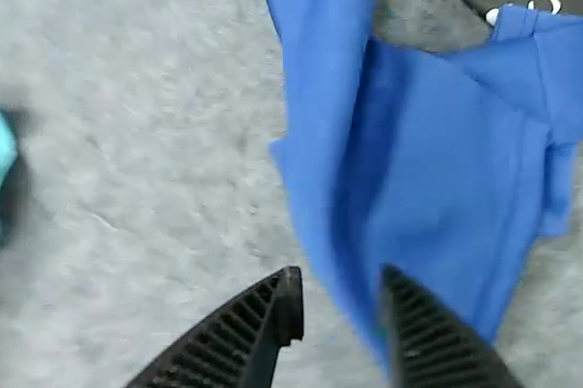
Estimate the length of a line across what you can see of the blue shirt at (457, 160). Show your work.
Physical span ≈ 16.0 cm
Opposite edges: (275, 160), (574, 160)
Span in the image = 574 - 275 = 299 px
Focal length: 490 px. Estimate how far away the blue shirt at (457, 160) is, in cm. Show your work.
Distance = focal length · physical span / span in the image = 490 · 16.0 / 299 = 26.2 cm
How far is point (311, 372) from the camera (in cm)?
25.0
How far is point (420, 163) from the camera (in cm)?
25.6
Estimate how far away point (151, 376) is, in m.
0.089
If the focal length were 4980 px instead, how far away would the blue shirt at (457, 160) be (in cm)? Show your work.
Distance = focal length · physical span / span in the image = 4980 · 16.0 / 299 = 266.5 cm
